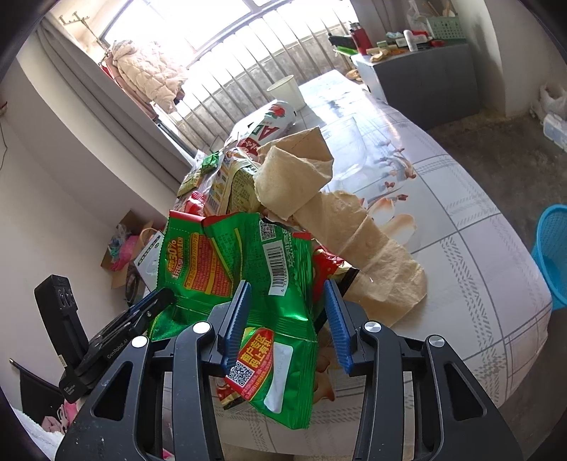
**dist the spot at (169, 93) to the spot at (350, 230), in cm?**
189.2 cm

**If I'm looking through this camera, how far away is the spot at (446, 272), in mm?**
134 mm

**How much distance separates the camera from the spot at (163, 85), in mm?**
1247 mm

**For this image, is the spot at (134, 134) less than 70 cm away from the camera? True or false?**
false

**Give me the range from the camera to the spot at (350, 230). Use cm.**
20.2 cm

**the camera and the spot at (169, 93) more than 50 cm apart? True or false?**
true

